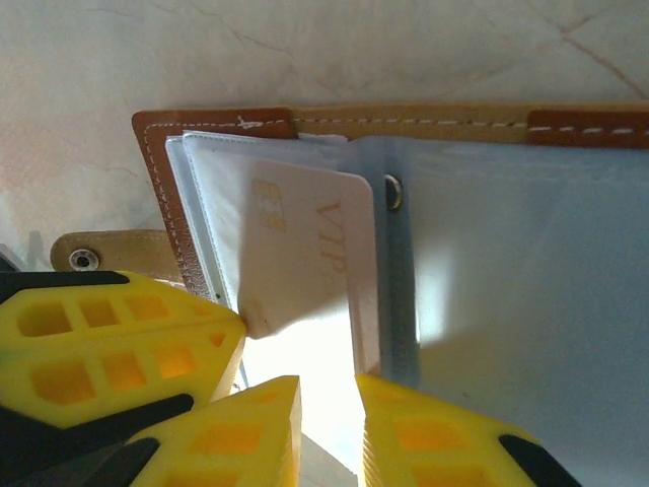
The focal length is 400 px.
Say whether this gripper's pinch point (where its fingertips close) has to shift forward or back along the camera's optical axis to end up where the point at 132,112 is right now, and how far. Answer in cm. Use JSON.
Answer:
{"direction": "forward", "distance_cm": 2.9}

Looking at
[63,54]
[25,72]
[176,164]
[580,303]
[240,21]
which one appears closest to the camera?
[580,303]

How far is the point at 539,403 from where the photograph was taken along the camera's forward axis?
7.2 centimetres

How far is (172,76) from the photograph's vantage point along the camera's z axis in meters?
0.103

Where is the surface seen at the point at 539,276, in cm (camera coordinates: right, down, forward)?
(3.5, 0.5, 6.2)

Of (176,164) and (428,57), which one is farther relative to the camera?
(176,164)

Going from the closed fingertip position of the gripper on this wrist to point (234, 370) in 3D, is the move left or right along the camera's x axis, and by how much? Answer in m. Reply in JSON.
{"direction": "left", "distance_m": 0.025}

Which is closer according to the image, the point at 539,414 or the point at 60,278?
the point at 539,414

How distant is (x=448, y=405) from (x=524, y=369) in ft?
0.049

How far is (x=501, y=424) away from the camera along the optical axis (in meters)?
0.066

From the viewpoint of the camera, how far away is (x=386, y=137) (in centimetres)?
7.0

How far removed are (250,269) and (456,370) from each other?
0.183 ft

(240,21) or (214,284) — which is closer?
(240,21)

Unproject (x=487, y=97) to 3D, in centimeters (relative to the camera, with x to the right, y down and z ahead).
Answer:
(2.6, -2.3, 6.2)

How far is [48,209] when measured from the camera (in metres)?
0.208

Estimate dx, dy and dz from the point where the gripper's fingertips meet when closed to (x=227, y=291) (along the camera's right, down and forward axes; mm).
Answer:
(-29, -21, 28)

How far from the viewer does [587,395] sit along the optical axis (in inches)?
2.57

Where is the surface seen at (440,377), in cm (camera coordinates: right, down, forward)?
(2.6, 2.8, 8.5)

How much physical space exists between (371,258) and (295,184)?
0.022m

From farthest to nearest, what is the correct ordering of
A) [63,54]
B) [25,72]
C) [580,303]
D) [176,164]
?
[25,72]
[63,54]
[176,164]
[580,303]

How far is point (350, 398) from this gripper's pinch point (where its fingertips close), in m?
0.011

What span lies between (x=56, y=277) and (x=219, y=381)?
0.049m

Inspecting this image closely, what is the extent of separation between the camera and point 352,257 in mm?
78

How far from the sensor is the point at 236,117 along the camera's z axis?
8.8cm

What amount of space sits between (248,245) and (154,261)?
0.204 feet

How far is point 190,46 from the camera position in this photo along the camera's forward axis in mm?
95
